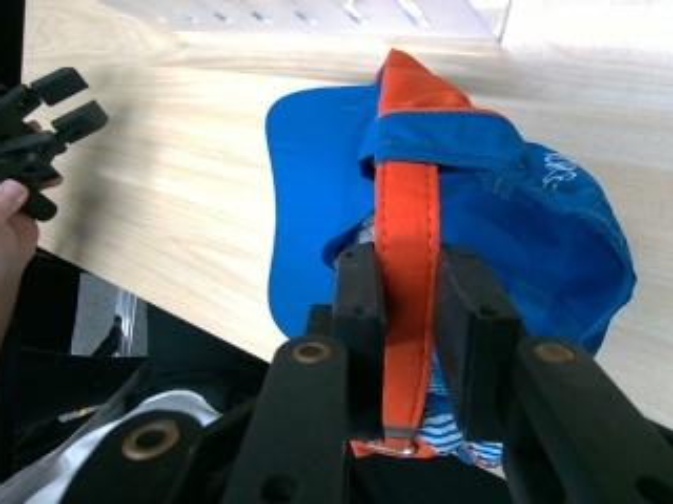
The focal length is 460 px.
which one is more distant the orange back strap at [406, 221] or point [537, 34]
Answer:
point [537, 34]
Estimate how far the orange back strap at [406, 221] lies from point [537, 34] in the physical scene. In cm, please. Digits only.
Answer:
19.1
How far is point [413, 211] to point [154, 192]? In cm, please. Digits only.
Answer:
37.4
Between point [259, 150] and point [253, 53], what's the distance? In cm, please. Digits only.
Answer:
7.5
